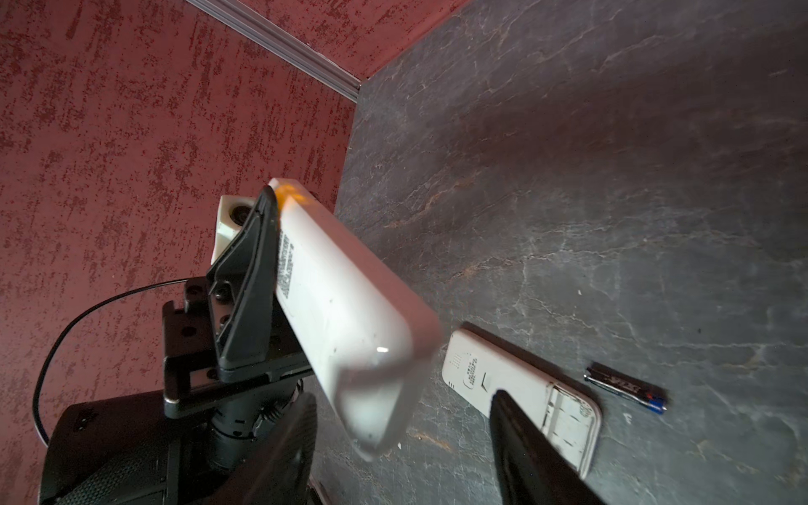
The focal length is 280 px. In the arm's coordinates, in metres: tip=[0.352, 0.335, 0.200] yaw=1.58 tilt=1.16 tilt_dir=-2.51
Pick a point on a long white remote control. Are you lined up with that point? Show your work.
Long white remote control: at (503, 378)
Going straight down, the gripper lands at: (396, 407)
Error right in the picture ≈ -0.069 m, ignoring height (the point only appears right of the landing spot because of the viewpoint)
Error up in the picture ≈ 0.002 m
Picture right, in the arm's axes = (cos(yaw), sin(yaw)) = (cos(1.58), sin(1.58)) = (-0.009, 1.000)
Picture up, in the arm's axes = (-sin(yaw), cos(yaw)) = (-1.000, -0.009)
Move = error right × picture right + error up × picture up = -0.069 × (-0.009, 1.000) + 0.002 × (-1.000, -0.009) = (-0.001, -0.069) m
Target = tip + move = (0.352, 0.335) + (-0.001, -0.069) = (0.351, 0.266) m
Distance to move = √((-0.001)² + (-0.069)²) = 0.069 m
Lined up (within 0.02 m)? 0.069 ≥ 0.02, so no
